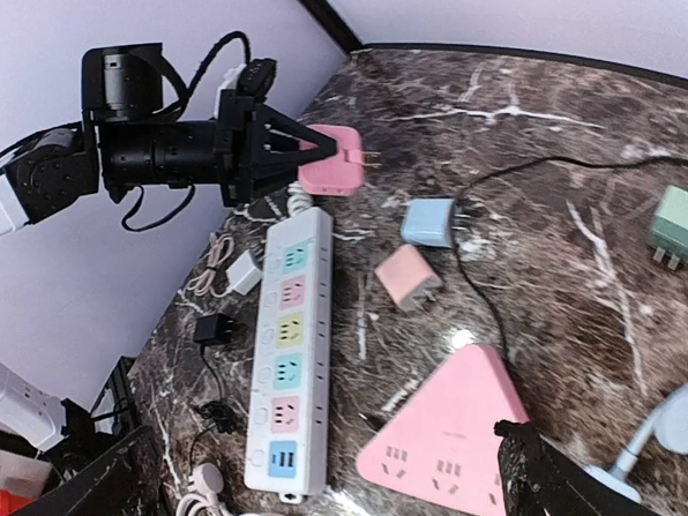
1. Tell me how far into the scene the surface at <573, 45> sits, measured from the camera. Measure in cm.
Roughly 35.7 cm.
2. Of the surface at <390, 269> and the surface at <154, 375>, which lies nearer to the camera?
The surface at <390, 269>.
3. what is distance of the surface at <660, 311> to the camera
Measure in cm.
Roughly 21.9 cm.
4. Is it the case that the surface at <535, 352> lies farther from the camera than the surface at <17, 232>? Reply YES or NO.
NO.
5. What's the depth to the surface at <547, 261>, in cm?
Roughly 29.1 cm.
6. How far off is the surface at <17, 232> from the surface at <660, 311>, in cm?
Roughly 76.7 cm.
